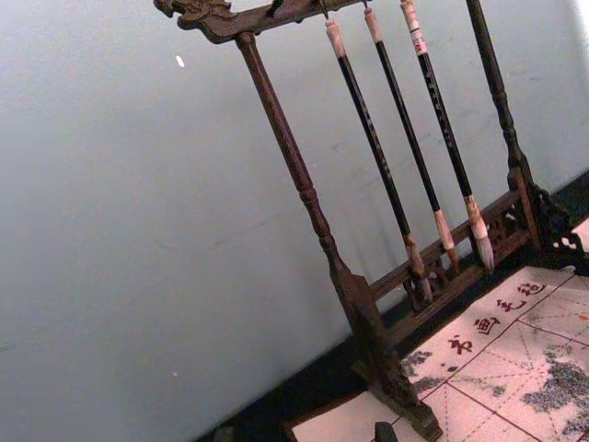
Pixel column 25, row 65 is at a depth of eleven inches.
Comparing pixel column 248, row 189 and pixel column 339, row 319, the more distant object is pixel column 339, row 319.
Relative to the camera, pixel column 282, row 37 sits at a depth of fourteen inches.
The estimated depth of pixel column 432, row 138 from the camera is seventeen inches.
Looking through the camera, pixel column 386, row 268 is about eighteen inches away.
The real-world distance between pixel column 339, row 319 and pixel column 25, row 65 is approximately sixteen inches.
